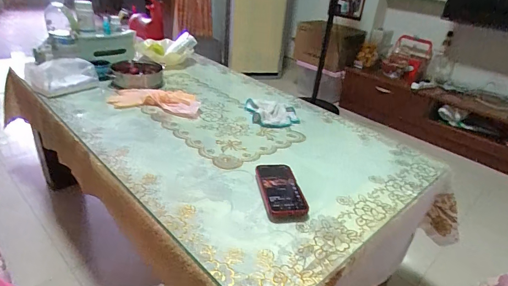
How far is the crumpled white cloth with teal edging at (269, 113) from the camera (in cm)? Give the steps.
Opposite edges: (245, 109), (297, 115)
Actual span across the line of sight ≈ 16.0 cm
Apparent span = √((297 − 245)² + (115 − 109)²) = 52 px
Focal length ≈ 330 px
Depth = focal length × actual span / apparent span = 330 × 16.0 / 52 = 101.5 cm
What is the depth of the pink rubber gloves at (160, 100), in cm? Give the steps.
Opposite edges: (108, 97), (199, 109)
Actual span across the line of sight ≈ 27.5 cm
Apparent span = √((199 − 108)² + (109 − 97)²) = 92 px
Depth = focal length × actual span / apparent span = 330 × 27.5 / 92 = 98.6 cm
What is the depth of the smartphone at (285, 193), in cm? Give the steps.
Opposite edges: (272, 164), (291, 222)
Actual span across the line of sight ≈ 12.3 cm
Apparent span = √((291 − 272)² + (222 − 164)²) = 61 px
Depth = focal length × actual span / apparent span = 330 × 12.3 / 61 = 66.5 cm
